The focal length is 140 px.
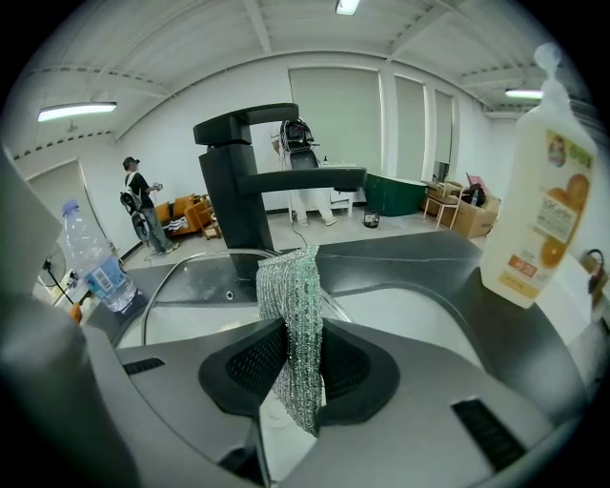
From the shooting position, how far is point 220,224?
0.454 feet

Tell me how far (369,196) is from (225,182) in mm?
2417

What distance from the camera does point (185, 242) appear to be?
2098 millimetres

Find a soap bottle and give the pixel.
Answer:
[538, 181]

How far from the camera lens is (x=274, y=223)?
2.272 meters

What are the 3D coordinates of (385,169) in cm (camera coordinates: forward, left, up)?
(221.3, -152.6, 142.2)

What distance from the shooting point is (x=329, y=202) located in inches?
81.21

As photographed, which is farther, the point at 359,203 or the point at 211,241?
the point at 359,203

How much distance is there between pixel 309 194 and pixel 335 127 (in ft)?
4.202

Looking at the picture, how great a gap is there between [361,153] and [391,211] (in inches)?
44.55

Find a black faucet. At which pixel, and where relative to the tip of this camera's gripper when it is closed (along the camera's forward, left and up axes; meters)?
(243,177), offset (0.006, 0.044, 0.113)

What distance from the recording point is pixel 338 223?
1.999 meters

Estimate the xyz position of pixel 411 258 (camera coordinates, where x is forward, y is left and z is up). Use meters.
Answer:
(0.180, -0.160, -0.017)

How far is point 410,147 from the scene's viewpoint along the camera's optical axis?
1.983 metres

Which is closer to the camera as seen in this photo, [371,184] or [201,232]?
[371,184]

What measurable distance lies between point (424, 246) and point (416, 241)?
0.015m

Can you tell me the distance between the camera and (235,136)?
0.320 feet

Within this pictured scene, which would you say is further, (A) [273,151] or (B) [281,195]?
(B) [281,195]

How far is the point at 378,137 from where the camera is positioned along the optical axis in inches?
78.06
